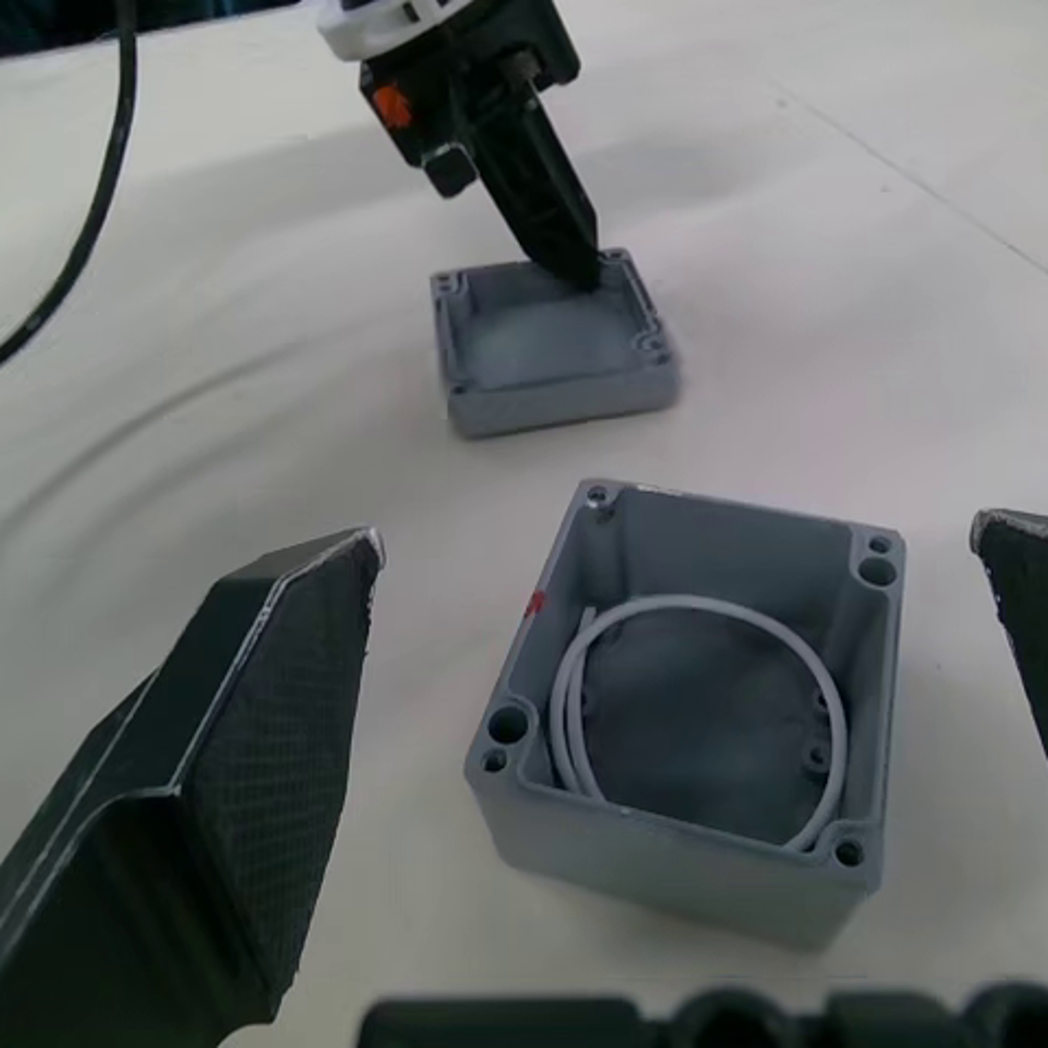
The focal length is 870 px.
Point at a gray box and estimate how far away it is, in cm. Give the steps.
Location: (706, 721)
Opposite edges: (657, 908), (731, 502)
Size in pixels = sqrt((731 - 657)^2 + (908 - 502)^2) = 413 px
Real size ≈ 8.2 cm
Distance from the camera = focal length * real size / size in pixels = 870 * 8.2 / 413 = 17.3 cm
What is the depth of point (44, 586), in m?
0.233
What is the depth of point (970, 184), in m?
0.368
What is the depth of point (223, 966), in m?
0.067
